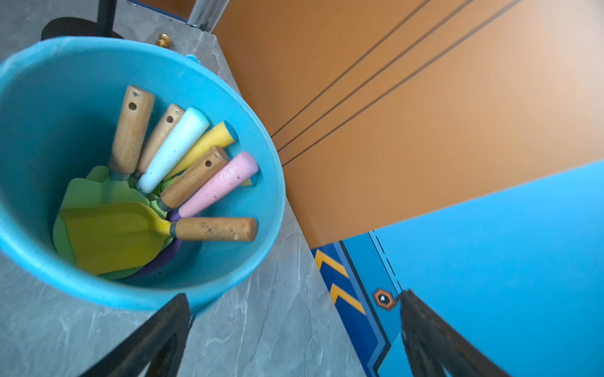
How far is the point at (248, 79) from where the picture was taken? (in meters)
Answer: Roughly 0.527 meters.
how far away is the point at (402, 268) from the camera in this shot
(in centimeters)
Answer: 40.6 centimeters or so.
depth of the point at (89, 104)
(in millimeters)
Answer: The point at (89, 104) sits about 184 millimeters away.
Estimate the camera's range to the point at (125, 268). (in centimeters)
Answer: Looks like 22.2 centimeters.
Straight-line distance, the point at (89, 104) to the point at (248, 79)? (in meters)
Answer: 0.392 meters
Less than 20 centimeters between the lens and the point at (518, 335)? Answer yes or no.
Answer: No
